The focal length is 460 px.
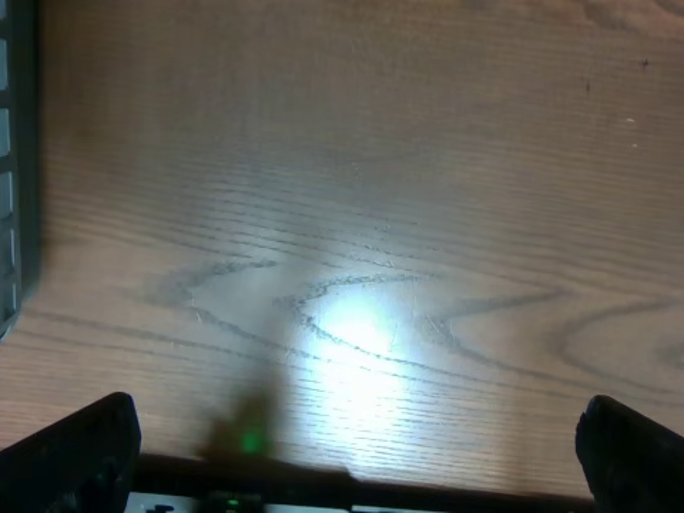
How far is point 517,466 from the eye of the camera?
403 mm

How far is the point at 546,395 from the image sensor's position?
37.8 centimetres

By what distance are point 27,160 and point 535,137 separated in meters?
0.333

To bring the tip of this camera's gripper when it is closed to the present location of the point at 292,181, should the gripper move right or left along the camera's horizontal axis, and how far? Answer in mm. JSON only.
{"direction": "left", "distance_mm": 36}

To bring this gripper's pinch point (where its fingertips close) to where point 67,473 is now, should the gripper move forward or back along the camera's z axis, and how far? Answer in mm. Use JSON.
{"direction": "back", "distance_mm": 18}

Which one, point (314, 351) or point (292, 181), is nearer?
point (292, 181)

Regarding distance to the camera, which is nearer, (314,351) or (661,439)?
(661,439)

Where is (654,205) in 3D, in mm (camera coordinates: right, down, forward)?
(225, -36, 324)

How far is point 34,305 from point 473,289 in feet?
1.099

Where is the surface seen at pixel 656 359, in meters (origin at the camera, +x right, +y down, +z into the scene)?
(0.255, 0.084, 0.365)

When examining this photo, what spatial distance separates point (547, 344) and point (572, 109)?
178mm

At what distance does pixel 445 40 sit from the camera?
0.957 feet

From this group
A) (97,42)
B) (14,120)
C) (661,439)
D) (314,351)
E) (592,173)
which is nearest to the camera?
(661,439)

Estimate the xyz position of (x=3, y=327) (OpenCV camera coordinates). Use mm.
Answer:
(-215, 45, 298)

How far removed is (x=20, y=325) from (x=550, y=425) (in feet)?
1.437

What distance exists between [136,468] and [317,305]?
0.729ft

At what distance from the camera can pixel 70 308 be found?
359 millimetres

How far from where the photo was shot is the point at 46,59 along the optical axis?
0.982ft

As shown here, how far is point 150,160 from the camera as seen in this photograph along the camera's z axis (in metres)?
0.321

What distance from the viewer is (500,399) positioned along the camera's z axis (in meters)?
0.380

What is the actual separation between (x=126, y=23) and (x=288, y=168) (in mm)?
134

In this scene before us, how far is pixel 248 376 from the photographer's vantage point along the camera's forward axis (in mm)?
376

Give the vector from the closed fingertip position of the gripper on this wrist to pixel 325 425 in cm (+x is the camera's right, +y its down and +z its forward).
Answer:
(-1.5, 10.9, 29.6)

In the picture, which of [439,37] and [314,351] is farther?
[314,351]

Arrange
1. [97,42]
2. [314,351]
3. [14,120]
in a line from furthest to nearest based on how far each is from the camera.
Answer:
[314,351], [97,42], [14,120]

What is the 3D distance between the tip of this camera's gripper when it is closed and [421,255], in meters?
0.254

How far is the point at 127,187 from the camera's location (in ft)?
1.073
